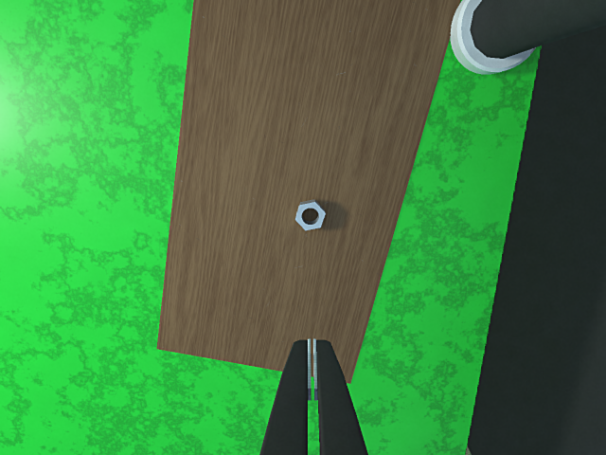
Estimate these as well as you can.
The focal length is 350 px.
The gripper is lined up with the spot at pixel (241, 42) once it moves 7.5 cm left and 16.4 cm up.
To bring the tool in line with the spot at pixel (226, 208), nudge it left.
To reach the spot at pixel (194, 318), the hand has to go left.
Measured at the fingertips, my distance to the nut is 29.3 cm.
